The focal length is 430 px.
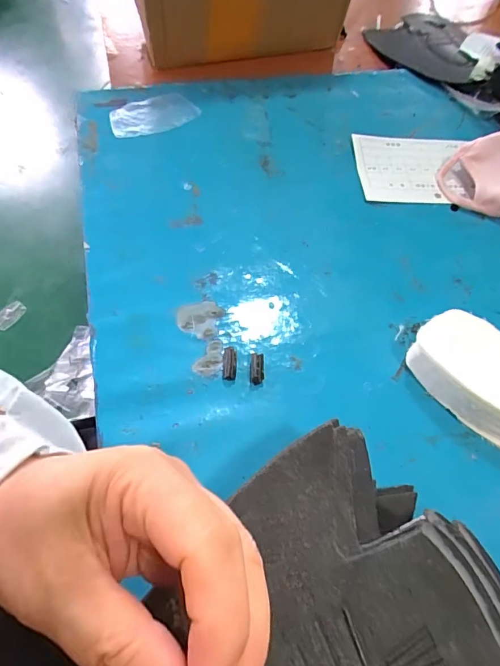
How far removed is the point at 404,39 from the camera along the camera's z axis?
1.715 ft

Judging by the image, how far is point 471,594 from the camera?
0.667ft

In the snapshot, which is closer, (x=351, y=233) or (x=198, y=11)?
(x=351, y=233)

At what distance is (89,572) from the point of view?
138 millimetres

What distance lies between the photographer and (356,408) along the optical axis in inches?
12.19

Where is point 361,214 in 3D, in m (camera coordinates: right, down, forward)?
(0.102, -0.108, 0.395)

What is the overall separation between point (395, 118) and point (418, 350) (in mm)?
285

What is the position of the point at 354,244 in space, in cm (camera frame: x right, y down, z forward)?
(9.2, -7.9, 38.2)

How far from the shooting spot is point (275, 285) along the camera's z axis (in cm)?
35.4

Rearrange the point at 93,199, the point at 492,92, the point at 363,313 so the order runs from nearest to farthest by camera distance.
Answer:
1. the point at 363,313
2. the point at 93,199
3. the point at 492,92

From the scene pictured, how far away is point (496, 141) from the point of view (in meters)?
0.400

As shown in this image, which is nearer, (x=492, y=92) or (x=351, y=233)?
(x=351, y=233)

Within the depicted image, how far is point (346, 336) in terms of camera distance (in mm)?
337

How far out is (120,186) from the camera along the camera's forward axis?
0.397m

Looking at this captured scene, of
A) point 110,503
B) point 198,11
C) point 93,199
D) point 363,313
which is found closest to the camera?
point 110,503

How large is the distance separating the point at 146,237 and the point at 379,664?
330 millimetres

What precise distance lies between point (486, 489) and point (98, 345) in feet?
0.951

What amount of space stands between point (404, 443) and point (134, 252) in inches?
10.27

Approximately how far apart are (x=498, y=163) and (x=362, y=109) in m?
0.149

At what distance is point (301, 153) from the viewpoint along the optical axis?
1.375 ft

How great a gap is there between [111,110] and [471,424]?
1.463 ft

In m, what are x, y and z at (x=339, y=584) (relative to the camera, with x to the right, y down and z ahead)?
(0.041, 0.116, 0.197)

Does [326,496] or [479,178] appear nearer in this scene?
[326,496]
